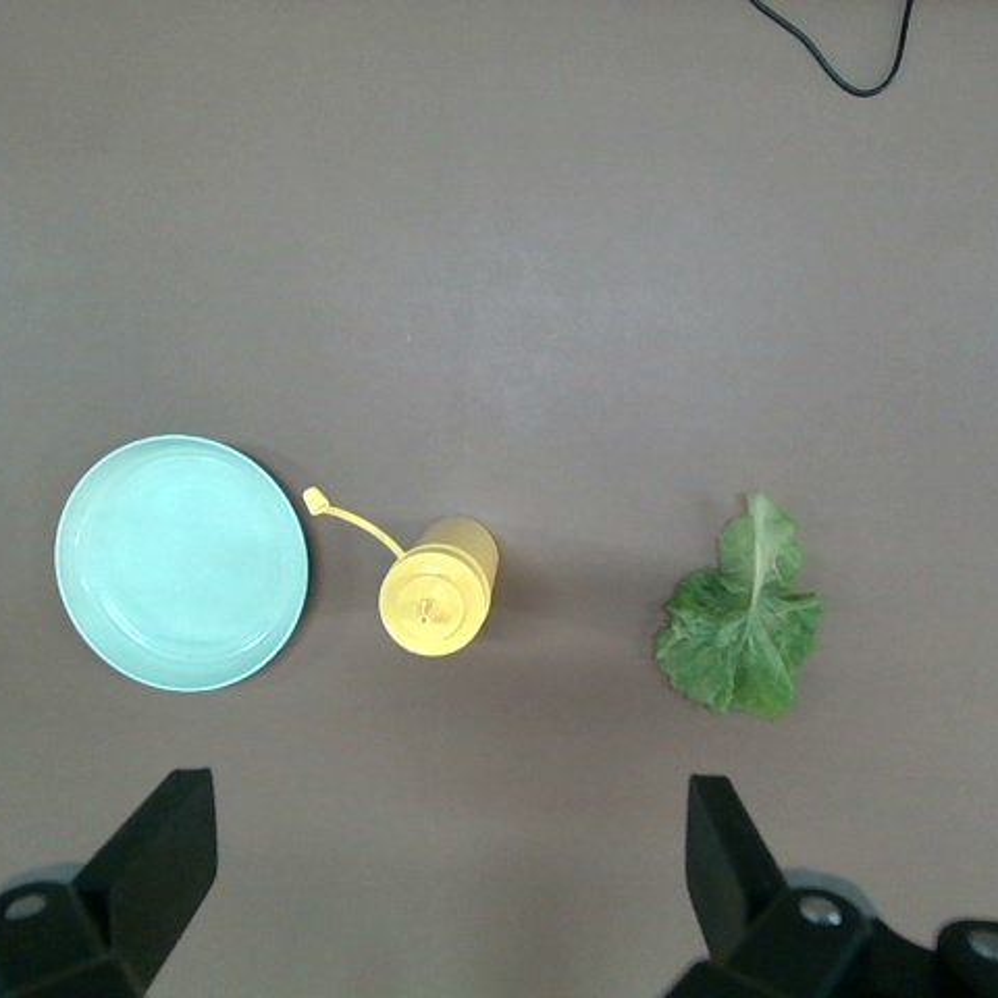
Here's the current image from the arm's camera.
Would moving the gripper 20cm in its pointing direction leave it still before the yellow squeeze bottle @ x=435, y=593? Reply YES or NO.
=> YES.
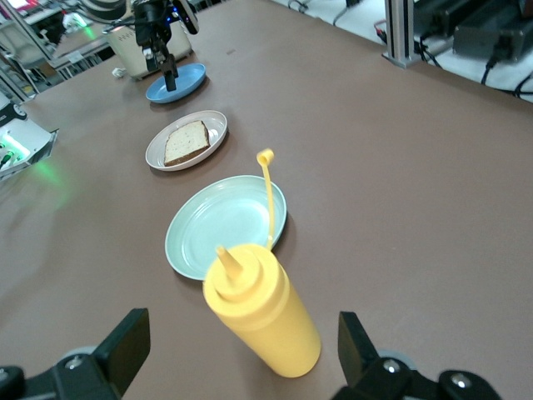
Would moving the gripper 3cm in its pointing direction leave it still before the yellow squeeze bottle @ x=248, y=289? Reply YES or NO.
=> YES.
